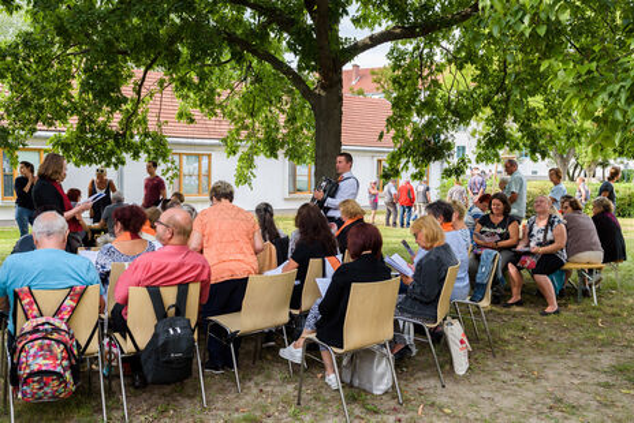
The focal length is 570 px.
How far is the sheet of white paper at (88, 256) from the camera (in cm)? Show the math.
Edges: (78, 253), (97, 253)
Real size ≈ 17.8 cm
Size in the image = 97 − 78 = 19 px
Depth = focal length × real size ÷ size in the image = 570 × 17.8 ÷ 19 = 534.0 cm
